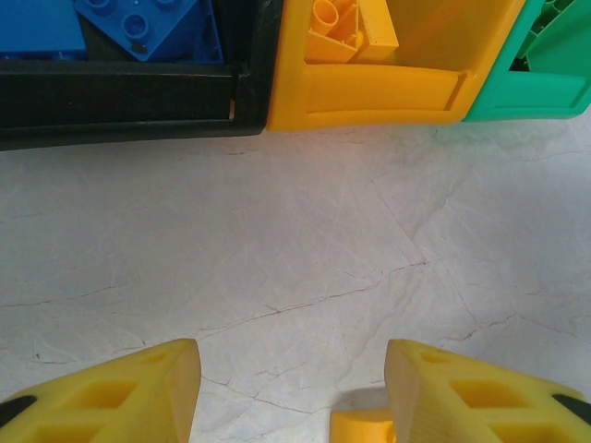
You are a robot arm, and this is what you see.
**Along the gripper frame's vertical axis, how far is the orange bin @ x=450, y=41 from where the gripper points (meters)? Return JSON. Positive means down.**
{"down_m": -0.075}

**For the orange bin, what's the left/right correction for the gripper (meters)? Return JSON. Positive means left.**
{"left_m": -0.086}

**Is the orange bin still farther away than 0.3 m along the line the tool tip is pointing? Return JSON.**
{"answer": false}

